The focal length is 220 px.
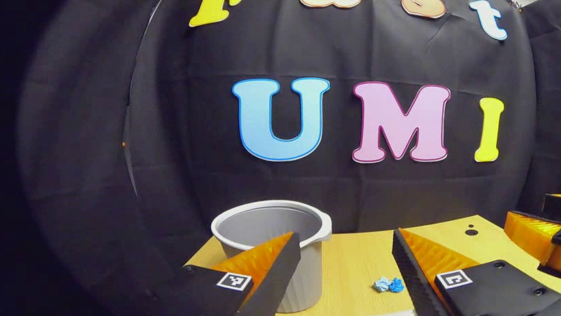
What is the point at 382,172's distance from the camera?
57.7cm

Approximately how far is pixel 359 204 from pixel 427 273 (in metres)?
0.583

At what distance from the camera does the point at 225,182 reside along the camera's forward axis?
2.164 feet

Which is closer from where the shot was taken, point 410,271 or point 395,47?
point 410,271

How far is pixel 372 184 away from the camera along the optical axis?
0.590 metres

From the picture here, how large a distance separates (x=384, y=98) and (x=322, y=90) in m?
0.173

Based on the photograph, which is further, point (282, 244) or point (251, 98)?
point (251, 98)

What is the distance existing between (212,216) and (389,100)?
26.80 inches

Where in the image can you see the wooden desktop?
(357, 260)

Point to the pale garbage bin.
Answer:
[268,222]

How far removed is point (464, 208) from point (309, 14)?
900 millimetres

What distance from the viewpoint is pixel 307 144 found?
58.3 cm

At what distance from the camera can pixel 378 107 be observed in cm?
52.8

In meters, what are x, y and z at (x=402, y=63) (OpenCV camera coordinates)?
(0.324, -0.302, 0.483)

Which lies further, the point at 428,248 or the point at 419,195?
the point at 419,195

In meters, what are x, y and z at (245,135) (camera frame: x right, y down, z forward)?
(-0.098, -0.069, 0.599)

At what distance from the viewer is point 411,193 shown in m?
0.577

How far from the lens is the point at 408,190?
577 mm

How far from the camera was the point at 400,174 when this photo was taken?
0.568 m
